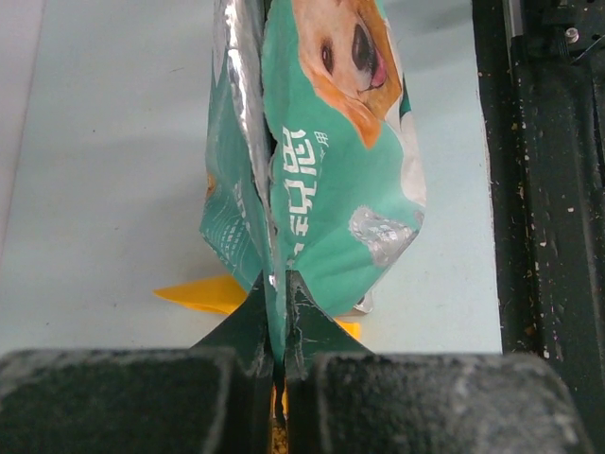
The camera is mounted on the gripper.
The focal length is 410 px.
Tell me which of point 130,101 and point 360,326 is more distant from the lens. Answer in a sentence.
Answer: Point 130,101 is further.
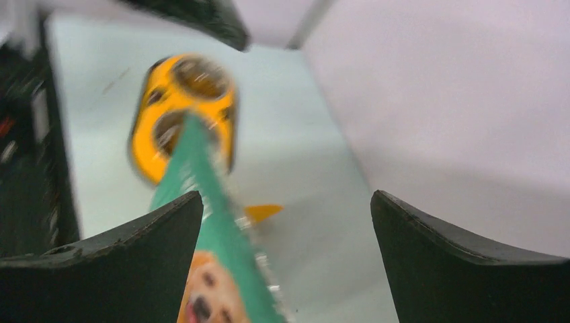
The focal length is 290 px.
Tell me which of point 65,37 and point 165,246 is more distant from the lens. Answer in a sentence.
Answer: Point 65,37 is further.
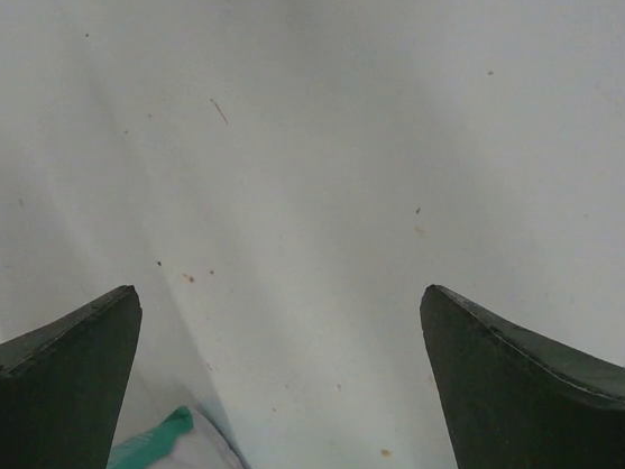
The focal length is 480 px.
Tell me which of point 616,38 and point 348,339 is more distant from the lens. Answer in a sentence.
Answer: Point 348,339 is further.
